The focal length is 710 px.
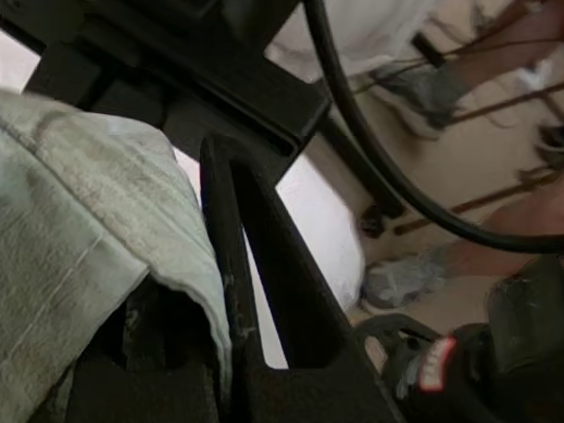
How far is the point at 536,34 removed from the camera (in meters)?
1.628

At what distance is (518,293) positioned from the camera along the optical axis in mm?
451

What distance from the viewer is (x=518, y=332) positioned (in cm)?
43.8

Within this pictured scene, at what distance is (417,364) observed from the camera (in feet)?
1.666

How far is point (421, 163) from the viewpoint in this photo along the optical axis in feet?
6.181

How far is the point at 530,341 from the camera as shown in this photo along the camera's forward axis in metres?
0.430

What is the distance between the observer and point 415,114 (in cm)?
189.3
